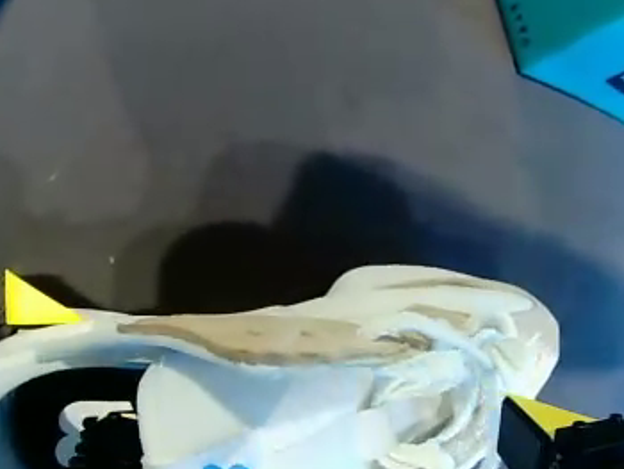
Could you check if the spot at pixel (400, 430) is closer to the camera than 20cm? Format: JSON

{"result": true}

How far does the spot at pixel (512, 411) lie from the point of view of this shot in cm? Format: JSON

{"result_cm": 8.5}

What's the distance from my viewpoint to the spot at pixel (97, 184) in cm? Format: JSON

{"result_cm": 16.7}

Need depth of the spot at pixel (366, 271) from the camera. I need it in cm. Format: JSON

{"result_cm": 18.6}

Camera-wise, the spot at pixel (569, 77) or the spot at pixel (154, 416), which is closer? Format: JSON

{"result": "spot at pixel (154, 416)"}

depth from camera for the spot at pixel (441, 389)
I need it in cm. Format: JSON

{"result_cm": 10.8}

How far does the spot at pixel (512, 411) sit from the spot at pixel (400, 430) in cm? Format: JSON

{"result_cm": 3.5}

